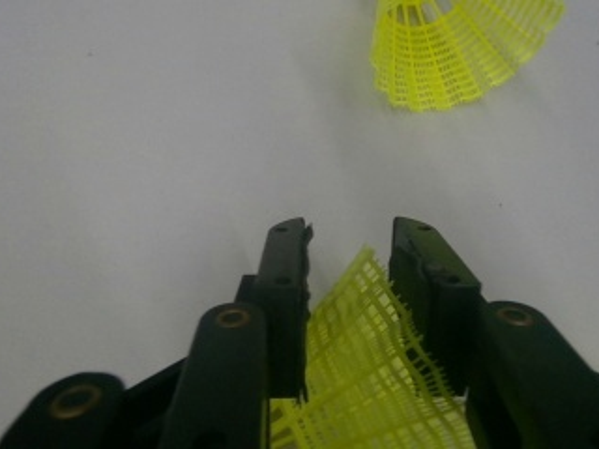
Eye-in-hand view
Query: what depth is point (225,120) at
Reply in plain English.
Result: From the look of it, point (225,120) is 14.7 cm from the camera.
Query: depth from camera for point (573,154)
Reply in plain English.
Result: The depth at point (573,154) is 15.9 cm.
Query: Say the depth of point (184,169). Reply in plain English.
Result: From the lens, point (184,169) is about 14.1 cm away.
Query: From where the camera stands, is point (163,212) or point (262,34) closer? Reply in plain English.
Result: Of point (163,212) and point (262,34), the lower depth value goes to point (163,212).
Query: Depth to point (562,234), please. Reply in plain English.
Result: The z-distance from the camera to point (562,234) is 14.9 cm.
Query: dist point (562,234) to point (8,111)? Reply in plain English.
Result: The vector from point (562,234) to point (8,111) has a length of 20.2 cm.
